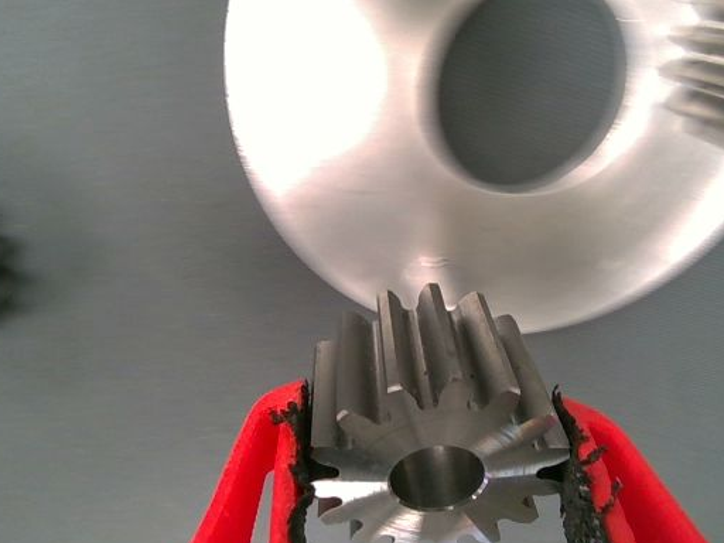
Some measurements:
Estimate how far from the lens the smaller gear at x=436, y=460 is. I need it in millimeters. 89 mm
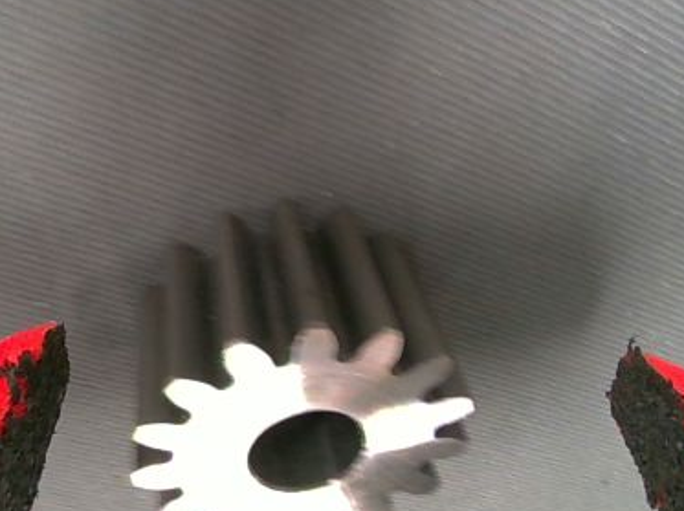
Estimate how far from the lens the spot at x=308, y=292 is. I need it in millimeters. 83 mm
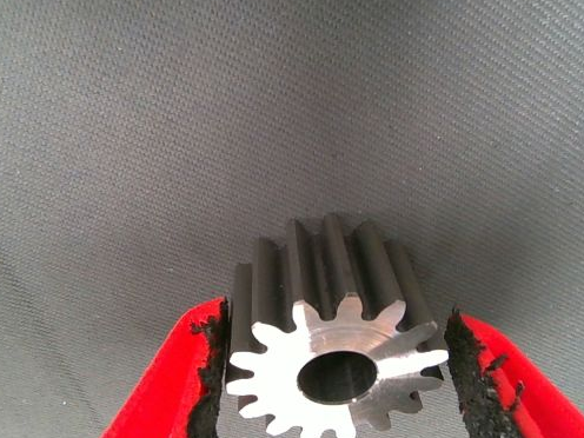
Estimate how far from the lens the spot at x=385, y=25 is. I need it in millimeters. 77 mm
